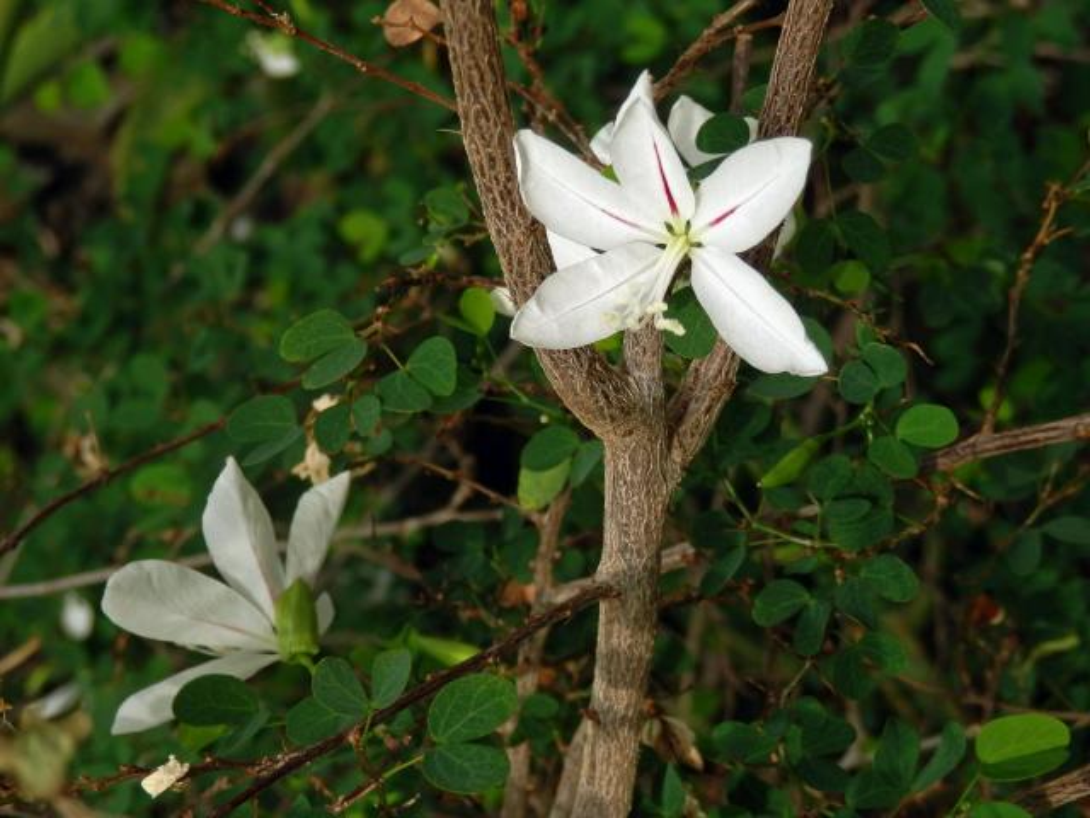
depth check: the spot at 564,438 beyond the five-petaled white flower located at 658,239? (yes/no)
yes

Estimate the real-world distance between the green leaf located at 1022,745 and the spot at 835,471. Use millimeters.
about 68 mm

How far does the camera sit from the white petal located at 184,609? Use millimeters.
about 437 mm

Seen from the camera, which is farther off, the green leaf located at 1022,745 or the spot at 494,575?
the spot at 494,575

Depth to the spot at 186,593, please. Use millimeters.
about 437 mm

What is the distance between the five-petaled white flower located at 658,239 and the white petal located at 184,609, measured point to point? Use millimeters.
about 131 mm

